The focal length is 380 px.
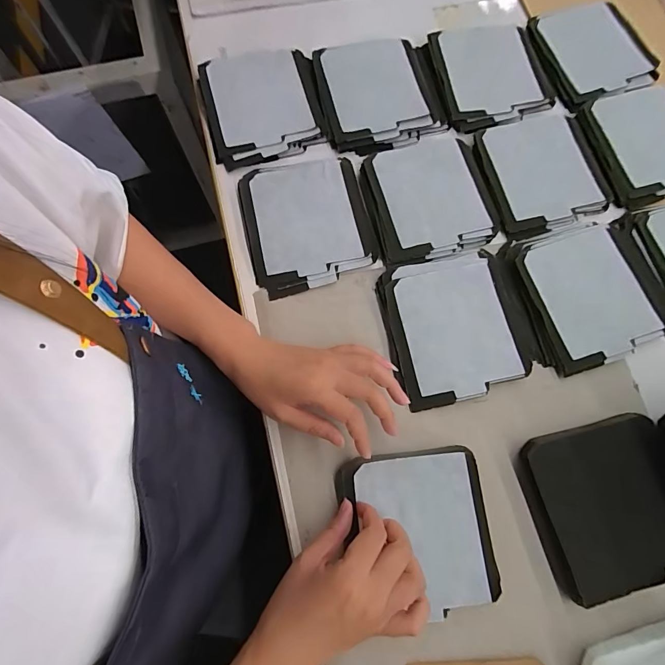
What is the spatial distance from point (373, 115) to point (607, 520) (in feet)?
1.598

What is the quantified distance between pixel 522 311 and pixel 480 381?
0.095 meters

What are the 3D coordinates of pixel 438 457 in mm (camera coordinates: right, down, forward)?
(101, 119, 360)

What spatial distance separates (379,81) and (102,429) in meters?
0.484

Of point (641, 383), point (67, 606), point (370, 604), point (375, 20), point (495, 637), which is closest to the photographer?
point (67, 606)

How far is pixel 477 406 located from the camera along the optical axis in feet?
1.257

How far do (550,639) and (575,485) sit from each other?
0.435 ft

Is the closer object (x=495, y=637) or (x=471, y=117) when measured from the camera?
(x=495, y=637)

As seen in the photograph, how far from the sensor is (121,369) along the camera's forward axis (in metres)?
0.236

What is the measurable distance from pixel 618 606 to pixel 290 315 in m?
0.403

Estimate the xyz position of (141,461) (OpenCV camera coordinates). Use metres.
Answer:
(-0.118, 0.080, 0.231)

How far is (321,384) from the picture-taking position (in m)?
0.321

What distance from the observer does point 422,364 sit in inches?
15.08

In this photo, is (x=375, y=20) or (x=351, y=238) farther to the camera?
(x=375, y=20)

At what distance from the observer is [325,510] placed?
35.1 centimetres

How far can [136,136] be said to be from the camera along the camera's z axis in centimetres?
71.0

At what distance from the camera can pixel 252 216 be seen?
1.403 ft

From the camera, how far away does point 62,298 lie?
207mm

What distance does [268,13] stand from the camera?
511mm

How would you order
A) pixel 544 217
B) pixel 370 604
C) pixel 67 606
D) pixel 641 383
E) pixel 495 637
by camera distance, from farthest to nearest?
pixel 544 217 → pixel 641 383 → pixel 495 637 → pixel 370 604 → pixel 67 606

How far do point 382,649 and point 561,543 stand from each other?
18.5 cm

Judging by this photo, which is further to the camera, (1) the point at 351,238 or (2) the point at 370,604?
(1) the point at 351,238

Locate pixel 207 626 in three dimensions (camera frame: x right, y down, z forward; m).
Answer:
(-0.106, 0.251, 0.315)
